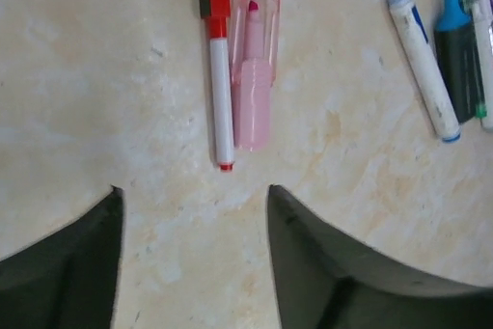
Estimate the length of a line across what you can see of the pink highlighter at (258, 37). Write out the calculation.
Actual size ≈ 2.6 cm
Edges: (231, 36), (277, 38)
Apparent size = √((277 − 231)² + (38 − 36)²) = 46 px
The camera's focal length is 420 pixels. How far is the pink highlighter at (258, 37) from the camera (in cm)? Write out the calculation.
Distance = focal length × actual size / apparent size = 420 × 2.6 / 46 = 23.7 cm
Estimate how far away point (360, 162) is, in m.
0.283
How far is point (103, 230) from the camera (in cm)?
11.7
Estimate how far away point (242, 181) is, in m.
0.246
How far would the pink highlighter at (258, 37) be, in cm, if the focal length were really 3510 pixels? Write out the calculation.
Distance = focal length × actual size / apparent size = 3510 × 2.6 / 46 = 198.4 cm
